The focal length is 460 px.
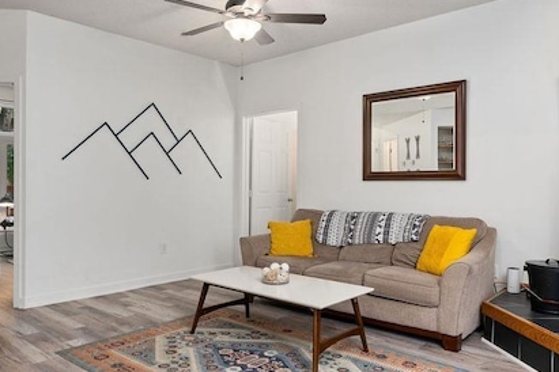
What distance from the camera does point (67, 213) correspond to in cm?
448

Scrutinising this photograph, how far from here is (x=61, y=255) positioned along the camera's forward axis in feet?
14.5

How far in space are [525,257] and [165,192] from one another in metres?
3.68

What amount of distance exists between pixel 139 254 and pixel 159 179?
876 millimetres

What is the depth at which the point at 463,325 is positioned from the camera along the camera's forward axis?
3296 mm

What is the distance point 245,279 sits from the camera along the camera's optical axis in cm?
344

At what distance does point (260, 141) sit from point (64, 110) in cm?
261

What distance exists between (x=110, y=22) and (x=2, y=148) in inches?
206

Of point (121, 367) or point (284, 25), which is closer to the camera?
point (121, 367)

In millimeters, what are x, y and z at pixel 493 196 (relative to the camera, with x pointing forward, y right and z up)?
(4076, 1829, -90)

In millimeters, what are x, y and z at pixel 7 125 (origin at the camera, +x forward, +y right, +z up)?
(7921, -4739, 1053)

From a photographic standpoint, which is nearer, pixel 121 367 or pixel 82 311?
pixel 121 367

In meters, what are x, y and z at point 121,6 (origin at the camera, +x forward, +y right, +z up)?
(4.09, -1.40, 1.59)

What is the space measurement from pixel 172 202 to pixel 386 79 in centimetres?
275

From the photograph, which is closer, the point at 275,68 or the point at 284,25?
the point at 284,25

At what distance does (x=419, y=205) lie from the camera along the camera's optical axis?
4.54 meters

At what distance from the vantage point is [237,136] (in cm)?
620

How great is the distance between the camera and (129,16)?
436 cm

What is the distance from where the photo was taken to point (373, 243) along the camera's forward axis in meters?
4.42

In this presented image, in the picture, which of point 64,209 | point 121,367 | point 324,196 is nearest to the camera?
point 121,367

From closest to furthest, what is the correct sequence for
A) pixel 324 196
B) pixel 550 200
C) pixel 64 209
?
pixel 550 200
pixel 64 209
pixel 324 196

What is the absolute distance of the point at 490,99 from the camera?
4.11m

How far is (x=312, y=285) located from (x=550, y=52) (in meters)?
2.64
